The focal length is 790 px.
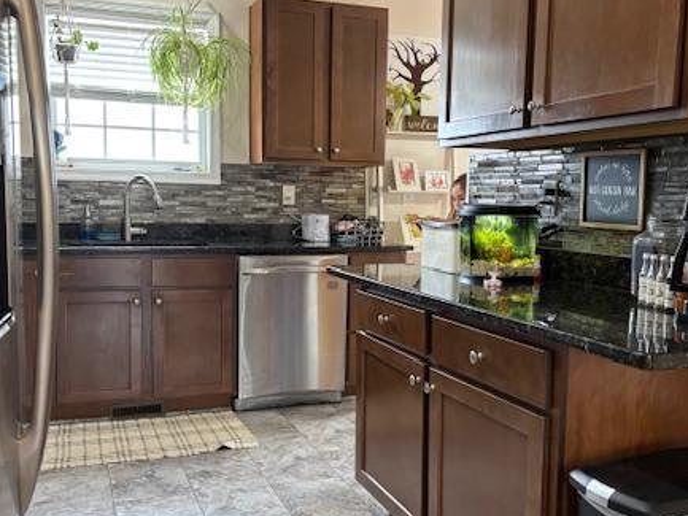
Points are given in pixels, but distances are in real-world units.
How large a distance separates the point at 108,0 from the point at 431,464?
3394 mm

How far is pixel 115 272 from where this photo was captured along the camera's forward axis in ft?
13.3

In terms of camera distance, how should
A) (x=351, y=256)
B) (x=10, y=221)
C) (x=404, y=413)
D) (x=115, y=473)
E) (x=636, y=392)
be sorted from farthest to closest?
(x=351, y=256)
(x=115, y=473)
(x=404, y=413)
(x=636, y=392)
(x=10, y=221)

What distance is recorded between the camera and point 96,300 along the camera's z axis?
4018mm

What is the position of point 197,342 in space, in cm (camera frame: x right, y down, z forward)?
(-79, 45, 422)

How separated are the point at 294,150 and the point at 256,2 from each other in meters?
0.89

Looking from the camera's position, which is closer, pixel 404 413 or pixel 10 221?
pixel 10 221

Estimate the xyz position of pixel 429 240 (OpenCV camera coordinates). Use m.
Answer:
(0.32, -0.07, 2.98)

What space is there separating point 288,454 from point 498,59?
204cm

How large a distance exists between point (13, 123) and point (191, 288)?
3010 mm

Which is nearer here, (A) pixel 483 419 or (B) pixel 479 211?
(A) pixel 483 419

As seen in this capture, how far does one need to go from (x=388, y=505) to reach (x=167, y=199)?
2614mm

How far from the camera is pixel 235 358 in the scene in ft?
14.1

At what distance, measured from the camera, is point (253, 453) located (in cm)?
363

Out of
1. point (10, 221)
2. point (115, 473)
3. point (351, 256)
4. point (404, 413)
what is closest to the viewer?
point (10, 221)

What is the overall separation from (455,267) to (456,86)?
632 millimetres

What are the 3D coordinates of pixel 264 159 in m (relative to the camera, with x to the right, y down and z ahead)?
(-0.46, -0.57, 4.57)

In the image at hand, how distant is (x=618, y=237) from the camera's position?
245cm

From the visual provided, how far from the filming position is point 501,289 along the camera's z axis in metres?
2.43

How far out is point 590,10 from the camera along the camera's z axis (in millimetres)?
2079

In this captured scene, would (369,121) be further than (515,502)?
Yes

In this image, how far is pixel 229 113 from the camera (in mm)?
4759

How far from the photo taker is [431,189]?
208 inches
